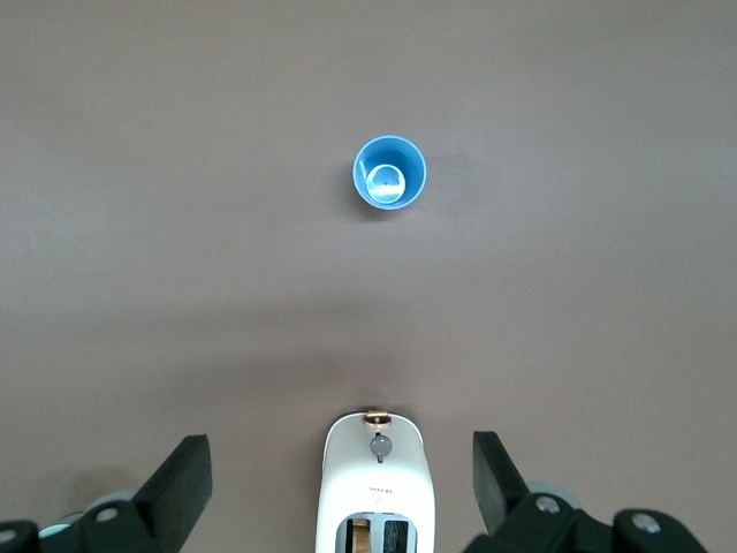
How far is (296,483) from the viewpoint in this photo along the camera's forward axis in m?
0.648

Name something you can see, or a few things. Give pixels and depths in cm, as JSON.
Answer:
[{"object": "white toaster", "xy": [374, 490], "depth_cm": 48.2}]

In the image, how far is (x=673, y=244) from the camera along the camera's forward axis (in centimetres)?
61.6

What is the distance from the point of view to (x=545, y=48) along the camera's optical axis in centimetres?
59.2

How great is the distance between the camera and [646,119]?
1.970 ft

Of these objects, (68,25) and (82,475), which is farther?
(82,475)

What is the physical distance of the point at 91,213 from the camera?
2.004 feet

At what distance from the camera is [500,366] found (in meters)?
0.632

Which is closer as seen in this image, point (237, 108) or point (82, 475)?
point (237, 108)

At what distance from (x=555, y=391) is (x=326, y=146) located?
471 mm

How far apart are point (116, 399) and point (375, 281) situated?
1.341ft

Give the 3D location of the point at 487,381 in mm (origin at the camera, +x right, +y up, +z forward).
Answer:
(165, -148, 634)

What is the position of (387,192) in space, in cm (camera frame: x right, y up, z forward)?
(2.2, 11.5, 60.2)

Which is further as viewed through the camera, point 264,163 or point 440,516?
point 440,516

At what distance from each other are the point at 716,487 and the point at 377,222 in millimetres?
631

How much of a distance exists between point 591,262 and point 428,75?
34.0 cm

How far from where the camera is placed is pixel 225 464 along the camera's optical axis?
0.645 m

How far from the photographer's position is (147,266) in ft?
2.026
